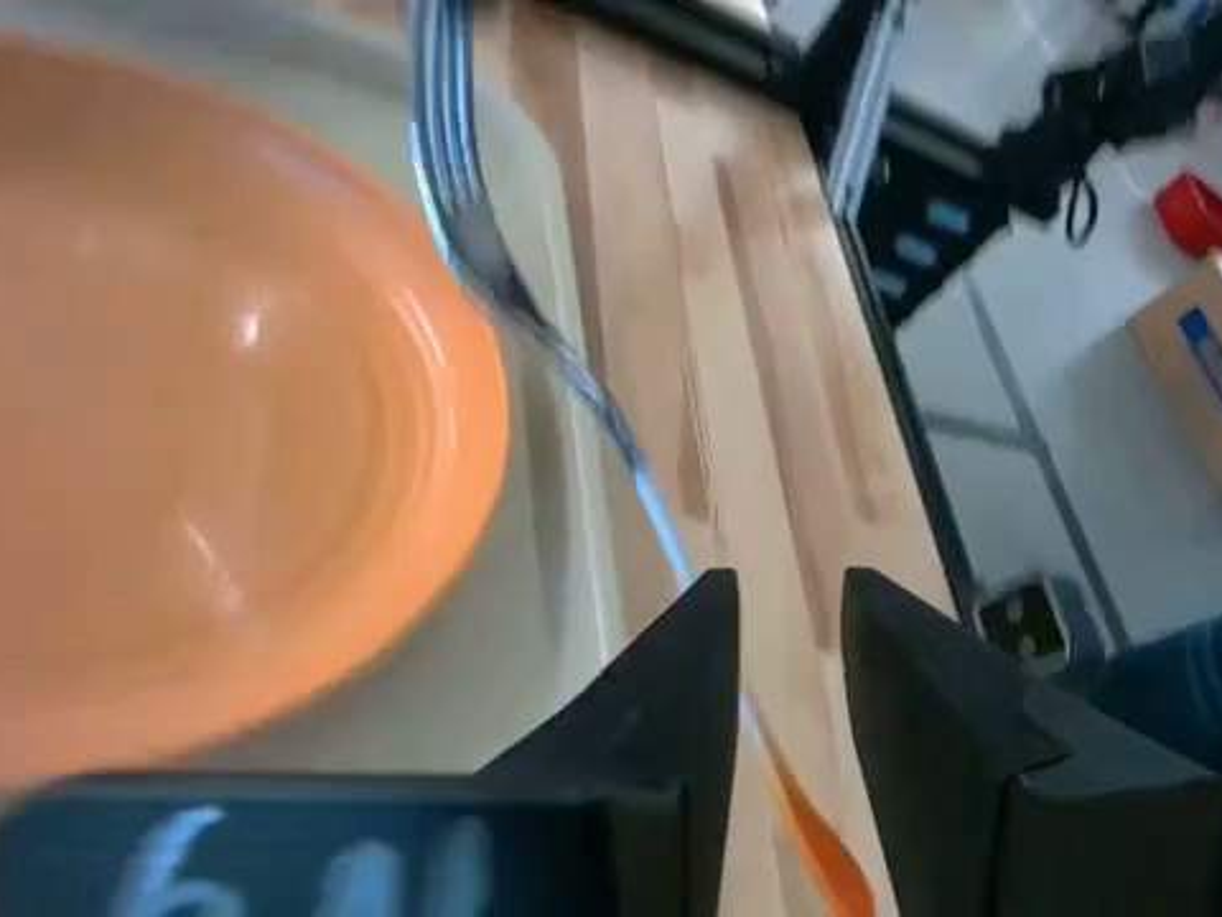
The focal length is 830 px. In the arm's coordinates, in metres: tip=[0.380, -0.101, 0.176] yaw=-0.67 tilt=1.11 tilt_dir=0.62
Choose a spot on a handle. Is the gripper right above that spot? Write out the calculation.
Handle: pixel (765, 760)
Where the gripper would land: (451, 894)
Error right in the picture: about 0.109 m
Error up in the picture: about 0.059 m
Picture right, in the arm's axes = (cos(yaw), sin(yaw)) = (cos(-0.67), sin(-0.67)) = (0.784, -0.621)
Picture up, in the arm's axes = (-sin(yaw), cos(yaw)) = (0.621, 0.784)
Move = error right * picture right + error up * picture up = 0.109 * (0.784, -0.621) + 0.059 * (0.621, 0.784) = (0.122, -0.021) m
Target = tip + move = (0.380, -0.101) + (0.122, -0.021) = (0.502, -0.122) m
Length of the move = sqrt(0.122^2 + (-0.021)^2) = 0.124 m
Lined up (within 0.02 m)? 0.124 >= 0.02, so no
